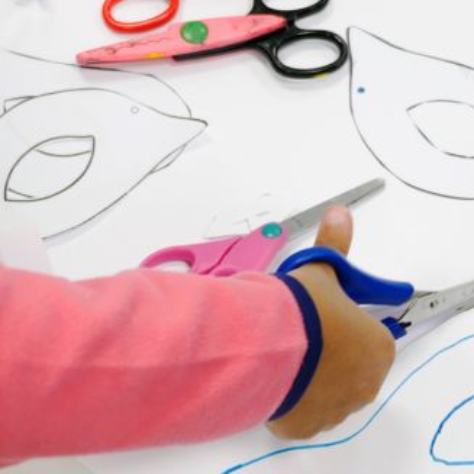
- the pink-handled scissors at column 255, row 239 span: 13 cm
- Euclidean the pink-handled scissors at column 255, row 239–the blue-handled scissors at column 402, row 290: 8 cm
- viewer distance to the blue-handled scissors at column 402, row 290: 54 cm
